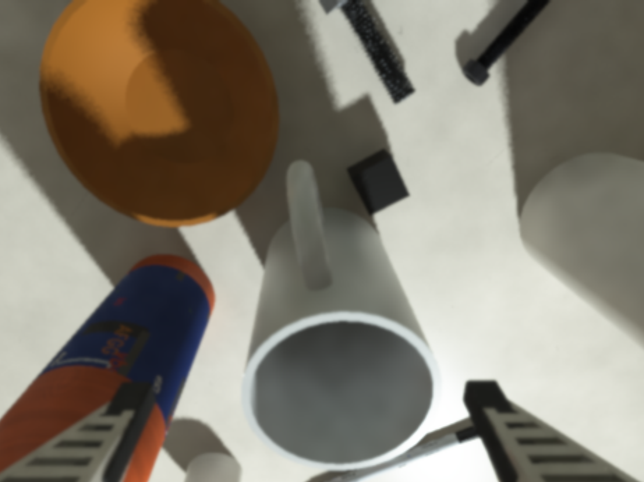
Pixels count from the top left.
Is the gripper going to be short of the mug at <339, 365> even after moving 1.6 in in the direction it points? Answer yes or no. Yes.
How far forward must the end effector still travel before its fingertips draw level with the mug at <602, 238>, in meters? About 0.067 m.
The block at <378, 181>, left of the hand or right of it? The answer is right.
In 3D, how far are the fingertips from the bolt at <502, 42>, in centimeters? It measures 17.5 cm.
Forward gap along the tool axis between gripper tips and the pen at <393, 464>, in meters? Something like 0.121 m.
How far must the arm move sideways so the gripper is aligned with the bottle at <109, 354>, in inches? From here, 2.9 in to the left.
